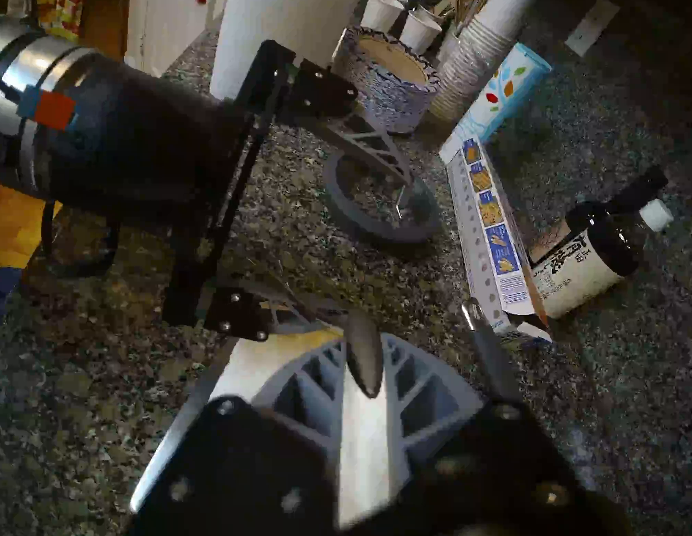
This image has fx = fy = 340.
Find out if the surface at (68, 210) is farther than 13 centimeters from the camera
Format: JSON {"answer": true}
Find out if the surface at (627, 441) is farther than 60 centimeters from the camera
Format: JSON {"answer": false}
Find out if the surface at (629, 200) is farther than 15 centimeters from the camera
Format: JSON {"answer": true}
